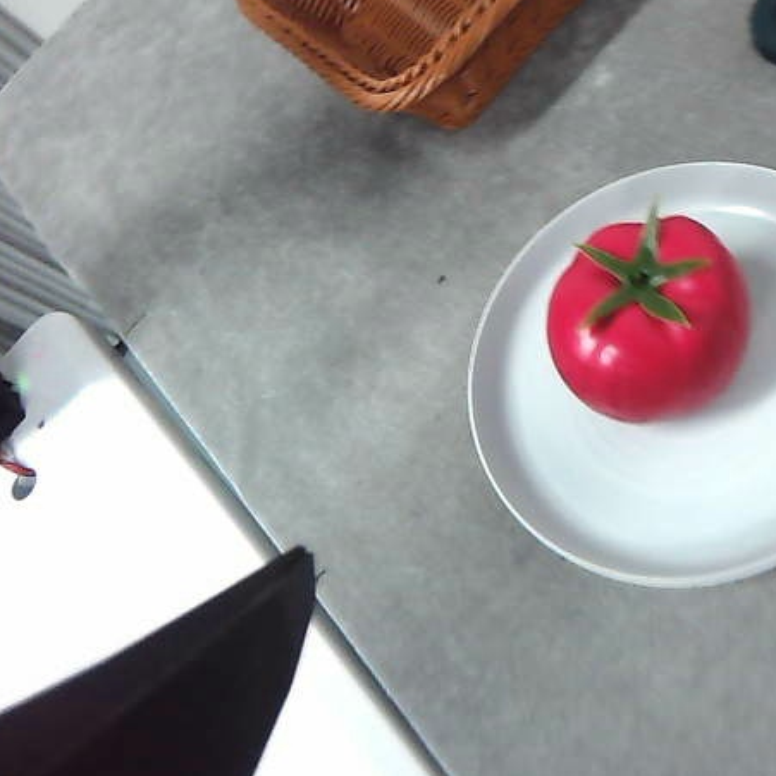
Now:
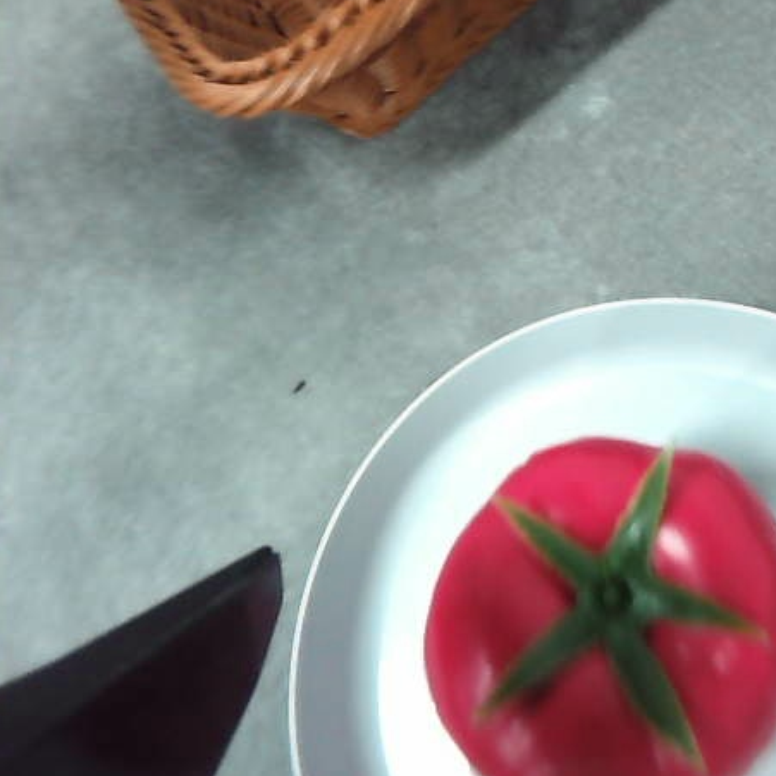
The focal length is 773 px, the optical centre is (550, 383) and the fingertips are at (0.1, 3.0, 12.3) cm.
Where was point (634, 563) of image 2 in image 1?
[648, 260]
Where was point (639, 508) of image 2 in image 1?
[647, 236]
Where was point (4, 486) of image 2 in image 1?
[260, 376]
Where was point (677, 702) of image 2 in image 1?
[676, 309]
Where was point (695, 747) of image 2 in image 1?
[686, 321]
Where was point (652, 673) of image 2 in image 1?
[663, 302]
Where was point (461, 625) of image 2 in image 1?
[564, 305]
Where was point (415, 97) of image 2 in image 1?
[488, 95]
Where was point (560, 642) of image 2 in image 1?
[613, 299]
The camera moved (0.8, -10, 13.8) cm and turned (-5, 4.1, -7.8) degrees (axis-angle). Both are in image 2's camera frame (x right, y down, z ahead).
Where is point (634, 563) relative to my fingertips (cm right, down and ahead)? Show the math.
In image 1: (648, 260)
Lens distortion: small
Without the rotation = (648, 260) rotated by (5, -4.1, 7.8) degrees = (614, 202)
Shift in y = 202 - 563 = -361 px
Pixels from centre = 202 - 383 = -181 px
Depth = (focal length * move down - pixels from centre * move ahead) / shift = (773 * (-10) - (-181) * 13.8) / (-361) = (-7730 - (-2497.8)) / (-361) = -5232.2 / (-361) = 14.5 cm
Right of the camera = (x - centre x) * depth / focal length = (634 - 550) * 14.5 / 773 = 1.6 cm
Down from the camera = (y - centre y) * depth / focal length = (563 - 383) * 14.5 / 773 = 3.4 cm
Offset = (right, down, depth) - fingertips = (1.6, 3.4, 14.5) - (0.1, 3.0, 12.3) = (1.5, 0.4, 2.2) cm
Between the fingers? no
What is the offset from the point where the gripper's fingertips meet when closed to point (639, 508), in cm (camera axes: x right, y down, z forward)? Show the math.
In image 1: (647, 236)
Lens distortion: small
Without the rotation = (647, 236) rotated by (5, -4.1, 7.8) degrees = (617, 177)
Shift in y = 177 - 508 = -331 px
Pixels from centre = 177 - 383 = -206 px
Depth = (focal length * move down - pixels from centre * move ahead) / shift = (773 * (-10) - (-206) * 13.8) / (-331) = (-7730 - (-2842.8)) / (-331) = -4887.2 / (-331) = 14.8 cm
Right of the camera = (x - centre x) * depth / focal length = (639 - 550) * 14.8 / 773 = 1.7 cm
Down from the camera = (y - centre y) * depth / focal length = (508 - 383) * 14.8 / 773 = 2.4 cm
Offset = (right, down, depth) - fingertips = (1.7, 2.4, 14.8) - (0.1, 3.0, 12.3) = (1.6, -0.6, 2.5) cm
Between the fingers? no
